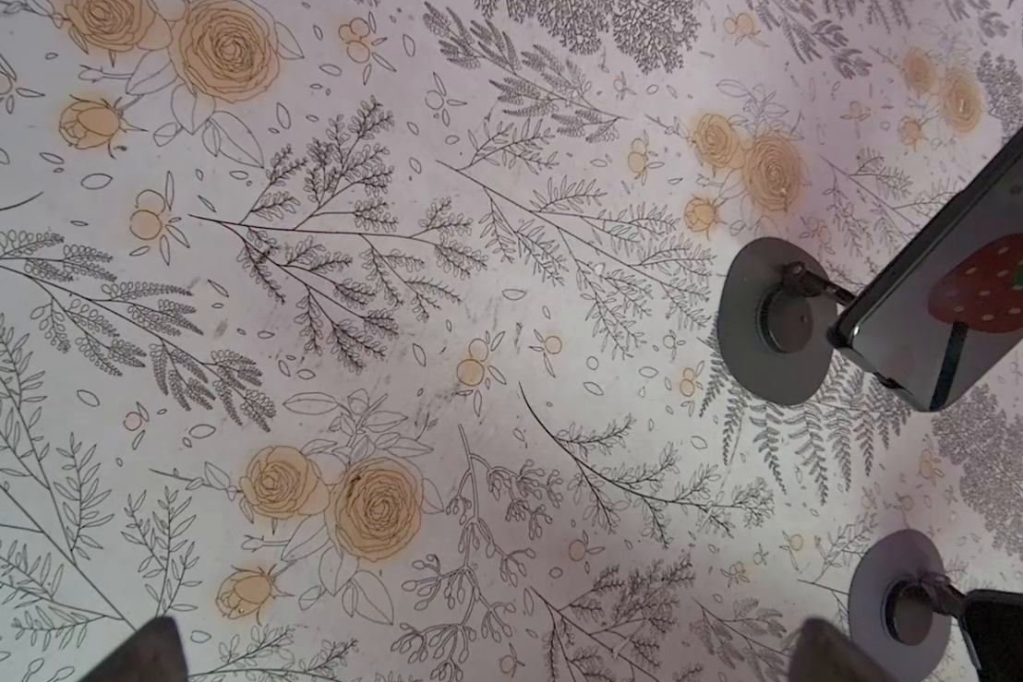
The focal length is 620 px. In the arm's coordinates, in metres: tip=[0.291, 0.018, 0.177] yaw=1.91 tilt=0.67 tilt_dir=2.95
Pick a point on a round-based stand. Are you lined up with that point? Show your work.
Round-based stand: at (896, 622)
Where the gripper would land if it went straight down: (342, 467)
Error right in the image ~ 0.301 m
Error up in the image ~ -0.098 m
Image right, in the arm's axes = (cos(yaw), sin(yaw)) = (cos(1.91), sin(1.91)) = (-0.333, 0.943)
Image up, in the arm's axes = (-sin(yaw), cos(yaw)) = (-0.943, -0.333)
Move = error right * image right + error up * image up = 0.301 * (-0.333, 0.943) + (-0.098) * (-0.943, -0.333) = (-0.008, 0.316) m
Target = tip + move = (0.291, 0.018) + (-0.008, 0.316) = (0.283, 0.334) m
Distance to move = sqrt((-0.008)**2 + 0.316**2) = 0.316 m
Lined up (within 0.02 m)? 0.316 >= 0.02, so no
